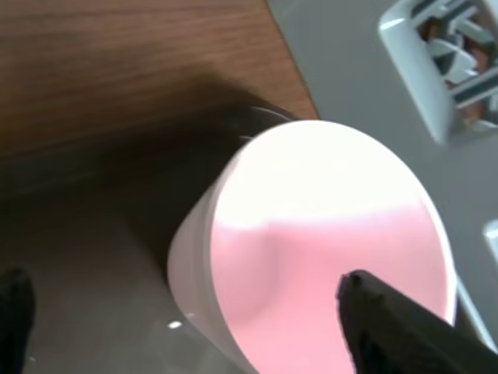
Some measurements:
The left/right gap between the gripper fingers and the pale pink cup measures 4.6 cm to the right.
